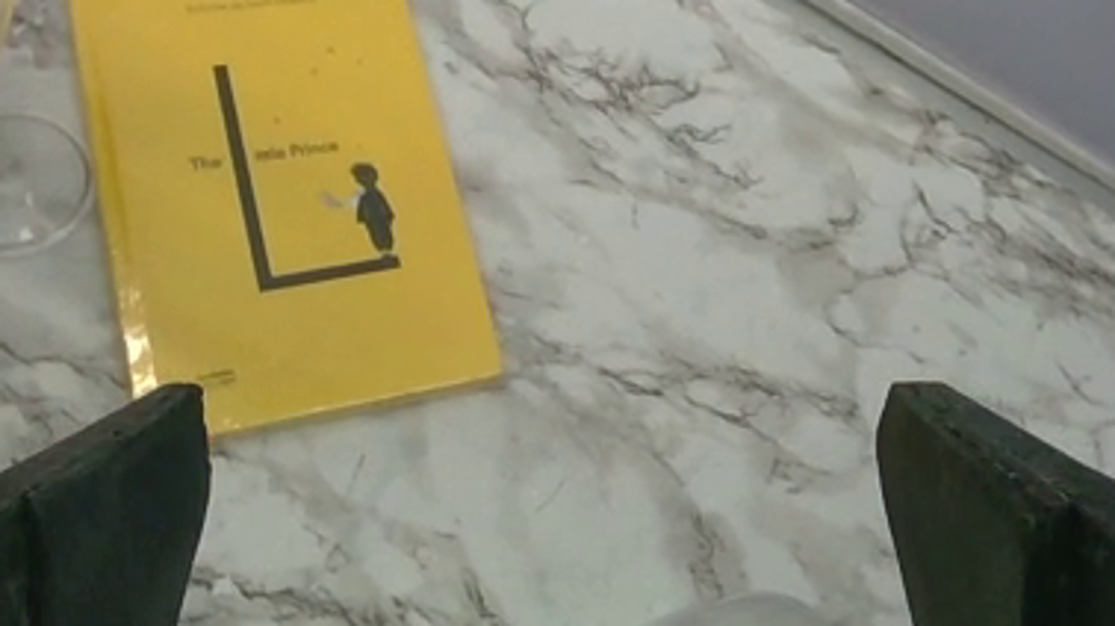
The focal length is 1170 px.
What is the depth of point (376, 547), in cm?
46.8
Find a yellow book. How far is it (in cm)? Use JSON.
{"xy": [281, 202], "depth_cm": 49.8}
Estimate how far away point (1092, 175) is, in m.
0.650
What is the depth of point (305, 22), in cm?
53.6
